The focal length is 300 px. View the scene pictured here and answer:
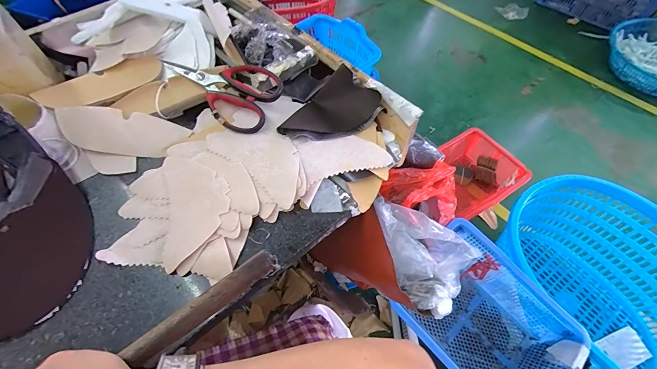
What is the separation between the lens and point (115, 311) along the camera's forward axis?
307mm

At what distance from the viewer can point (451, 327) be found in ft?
2.511

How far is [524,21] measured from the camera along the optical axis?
1.712m

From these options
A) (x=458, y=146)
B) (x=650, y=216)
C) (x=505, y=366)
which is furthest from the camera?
(x=458, y=146)

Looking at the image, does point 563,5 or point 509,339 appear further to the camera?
point 563,5

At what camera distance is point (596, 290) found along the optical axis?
1.006 m

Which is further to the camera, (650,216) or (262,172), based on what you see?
(650,216)

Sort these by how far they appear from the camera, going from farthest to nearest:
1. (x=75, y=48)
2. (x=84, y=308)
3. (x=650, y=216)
1. (x=650, y=216)
2. (x=75, y=48)
3. (x=84, y=308)

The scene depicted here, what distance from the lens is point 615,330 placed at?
3.076 ft

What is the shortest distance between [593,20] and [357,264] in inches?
80.27

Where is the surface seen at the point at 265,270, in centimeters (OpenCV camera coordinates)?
(-5.5, 7.5, 26.3)

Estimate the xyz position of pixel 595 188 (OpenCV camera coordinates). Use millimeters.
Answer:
(786, 12, 891)

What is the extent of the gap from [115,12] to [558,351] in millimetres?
1087

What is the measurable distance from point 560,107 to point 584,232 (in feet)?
2.275

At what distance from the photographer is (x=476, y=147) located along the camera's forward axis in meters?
1.261

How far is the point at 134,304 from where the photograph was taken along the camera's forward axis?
0.311 meters

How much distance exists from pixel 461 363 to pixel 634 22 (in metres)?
1.854

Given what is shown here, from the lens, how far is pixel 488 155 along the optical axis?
4.041 ft

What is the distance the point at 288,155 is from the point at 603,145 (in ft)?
4.850

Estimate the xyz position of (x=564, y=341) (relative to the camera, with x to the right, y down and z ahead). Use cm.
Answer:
(55.0, 36.5, 70.4)

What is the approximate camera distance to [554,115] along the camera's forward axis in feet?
4.548

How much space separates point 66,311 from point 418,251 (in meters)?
0.430
